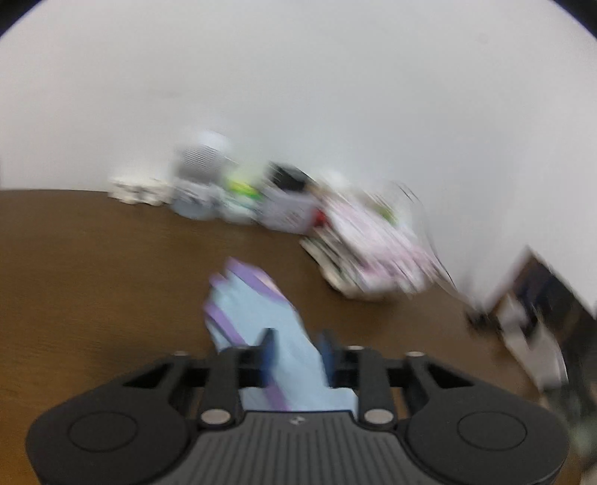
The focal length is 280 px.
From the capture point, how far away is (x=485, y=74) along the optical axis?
48.7cm

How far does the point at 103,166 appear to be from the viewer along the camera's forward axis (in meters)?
0.360

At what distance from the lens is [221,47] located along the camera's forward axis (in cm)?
32.0

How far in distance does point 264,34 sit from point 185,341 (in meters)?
0.453

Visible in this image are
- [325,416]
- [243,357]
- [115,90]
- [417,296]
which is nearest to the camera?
[325,416]

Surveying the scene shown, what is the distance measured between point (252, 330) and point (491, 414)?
218mm

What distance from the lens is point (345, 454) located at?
1.94 inches

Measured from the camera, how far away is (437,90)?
0.486 m

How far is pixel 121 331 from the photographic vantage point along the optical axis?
0.211 meters

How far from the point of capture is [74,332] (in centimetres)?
18.3

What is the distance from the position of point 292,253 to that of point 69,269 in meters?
0.316

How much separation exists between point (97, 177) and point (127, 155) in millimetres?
69

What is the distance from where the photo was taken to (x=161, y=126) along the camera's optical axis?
36.8 cm

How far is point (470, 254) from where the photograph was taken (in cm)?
97.6

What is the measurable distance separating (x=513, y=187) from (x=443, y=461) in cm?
118.8

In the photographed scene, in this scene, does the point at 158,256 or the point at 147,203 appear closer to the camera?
the point at 158,256

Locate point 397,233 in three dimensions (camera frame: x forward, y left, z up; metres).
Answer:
(0.408, -0.150, 0.055)

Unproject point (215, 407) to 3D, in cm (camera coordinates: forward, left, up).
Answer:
(6.2, 2.1, -3.5)

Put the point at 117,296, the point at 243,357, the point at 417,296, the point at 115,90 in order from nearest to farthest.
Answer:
the point at 243,357 → the point at 117,296 → the point at 115,90 → the point at 417,296

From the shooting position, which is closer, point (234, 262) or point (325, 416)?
point (325, 416)

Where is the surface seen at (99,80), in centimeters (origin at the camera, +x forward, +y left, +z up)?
(27.1, 30.8, 29.1)

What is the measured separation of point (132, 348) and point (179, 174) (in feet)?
0.987

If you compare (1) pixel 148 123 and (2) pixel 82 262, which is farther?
(1) pixel 148 123
